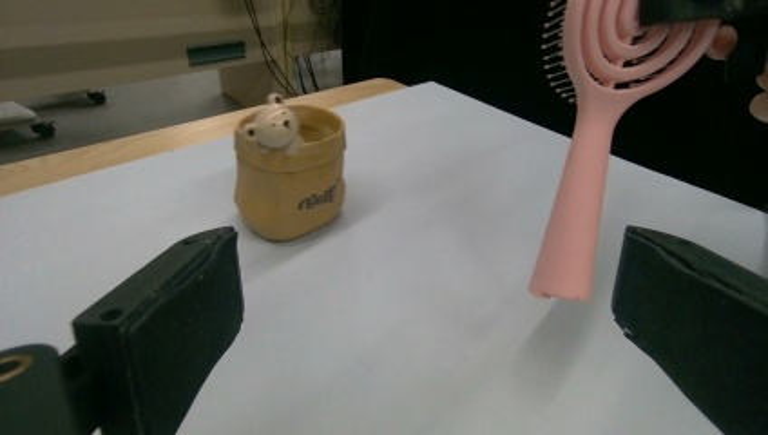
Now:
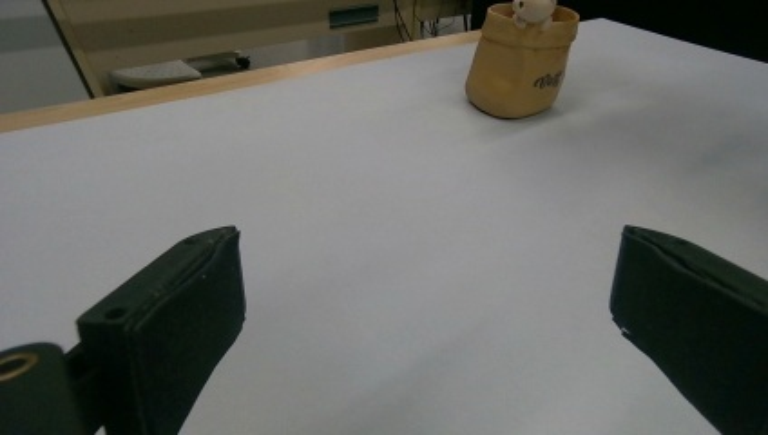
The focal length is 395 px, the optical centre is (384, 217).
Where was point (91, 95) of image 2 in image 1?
out of view
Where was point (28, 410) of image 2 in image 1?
on the gripper
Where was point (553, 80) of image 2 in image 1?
[324, 197]
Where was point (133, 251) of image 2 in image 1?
out of view
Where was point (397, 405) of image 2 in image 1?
out of view
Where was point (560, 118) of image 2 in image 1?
[345, 231]
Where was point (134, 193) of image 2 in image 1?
out of view
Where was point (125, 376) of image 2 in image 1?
on the gripper
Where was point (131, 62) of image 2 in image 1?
out of view
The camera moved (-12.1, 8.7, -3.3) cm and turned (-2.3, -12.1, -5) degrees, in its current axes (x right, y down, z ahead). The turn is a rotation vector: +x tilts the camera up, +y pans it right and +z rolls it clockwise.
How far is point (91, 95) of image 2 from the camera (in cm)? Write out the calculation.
Same point in image 1: out of view, so can't triangulate
Estimated depth ≈ 117.4 cm
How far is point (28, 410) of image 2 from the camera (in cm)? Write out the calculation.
Same point in image 1: it moves with the camera, so can't triangulate
Estimated depth ≈ 4.7 cm
